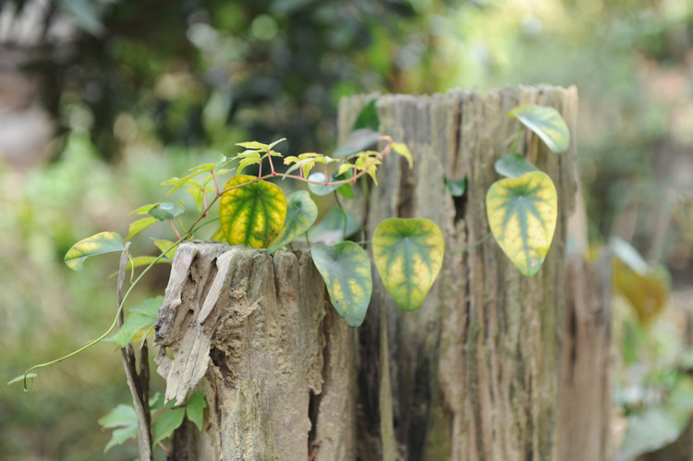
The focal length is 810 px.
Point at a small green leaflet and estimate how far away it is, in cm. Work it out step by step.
Position in the image: (523, 218)
Endpoints: (521, 175), (528, 276)
Span in the image = sqrt((528 - 521)^2 + (276 - 175)^2) = 101 px
True span: about 5.9 cm
Distance from the camera = focal length * true span / span in the image = 810 * 5.9 / 101 = 47.3 cm
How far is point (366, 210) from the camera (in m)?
0.578
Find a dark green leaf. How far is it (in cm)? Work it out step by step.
Position in the image: (407, 258)
Endpoints: (407, 219), (409, 309)
Span in the image = sqrt((409 - 407)^2 + (309 - 219)^2) = 90 px
True span: about 5.2 cm
Distance from the camera = focal length * true span / span in the image = 810 * 5.2 / 90 = 46.8 cm
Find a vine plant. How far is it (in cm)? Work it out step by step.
Position in the image: (297, 215)
Endpoints: (10, 382), (565, 146)
Span in the image = sqrt((565 - 10)^2 + (382 - 146)^2) = 603 px
True span: about 34.9 cm
Distance from the camera = focal length * true span / span in the image = 810 * 34.9 / 603 = 46.9 cm
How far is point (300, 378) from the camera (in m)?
0.478
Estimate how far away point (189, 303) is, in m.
0.449
